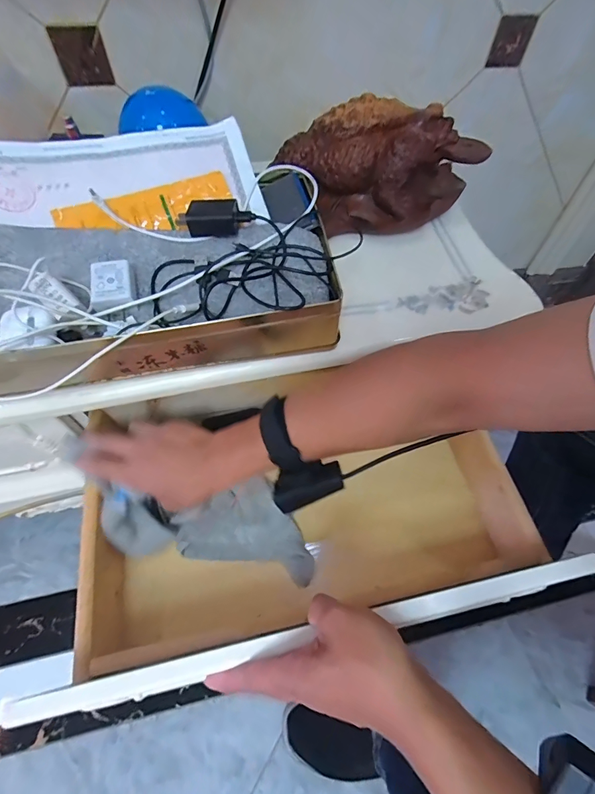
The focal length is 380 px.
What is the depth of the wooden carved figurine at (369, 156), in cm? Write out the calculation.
Endpoints: (321, 218), (453, 118)
Actual span: about 20.8 cm
Span in the image = sqrt((453 - 321)^2 + (218 - 118)^2) = 166 px
Distance from the camera = focal length * actual span / span in the image = 380 * 20.8 / 166 = 47.6 cm
